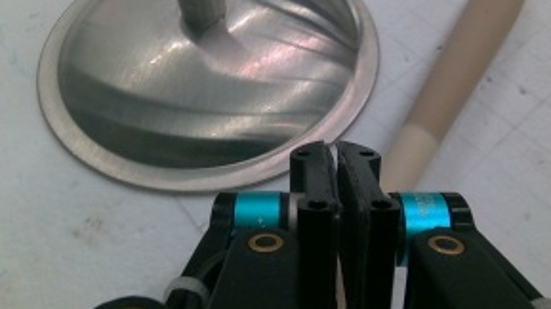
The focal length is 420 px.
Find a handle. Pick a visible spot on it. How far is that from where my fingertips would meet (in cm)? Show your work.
Where the fingertips would meet: pixel (327, 185), depth ≈ 11.4 cm
Handle: pixel (483, 25), depth ≈ 17.2 cm
Forward = object depth - fingertip depth = 17.2 - 11.4 = 5.8 cm
Right of the fingertips ≈ 7.0 cm
Down from the fingertips ≈ -6.3 cm
Total distance = √(forward² + right² + down²) = √(5.8² + 7.0² + (-6.3)²) = 11.1 cm
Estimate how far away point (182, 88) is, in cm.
16.7
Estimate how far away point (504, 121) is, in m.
0.16
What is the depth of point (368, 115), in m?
0.17
